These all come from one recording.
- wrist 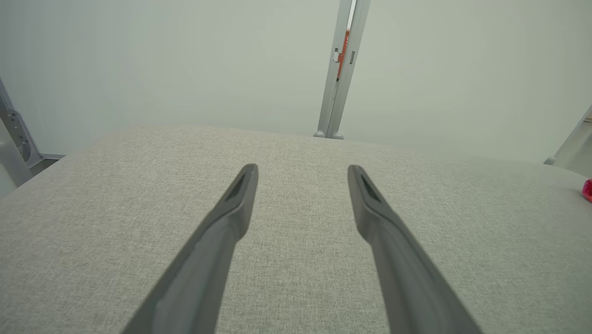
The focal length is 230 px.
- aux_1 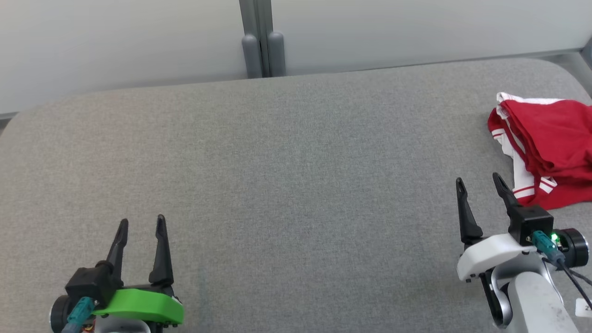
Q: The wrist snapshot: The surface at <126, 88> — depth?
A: 66.8 cm
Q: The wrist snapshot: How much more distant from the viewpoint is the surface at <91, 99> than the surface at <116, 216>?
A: 45.5 cm
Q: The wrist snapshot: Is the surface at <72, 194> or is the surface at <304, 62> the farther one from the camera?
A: the surface at <304, 62>
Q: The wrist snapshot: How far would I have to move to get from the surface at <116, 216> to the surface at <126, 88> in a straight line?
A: 62.2 cm
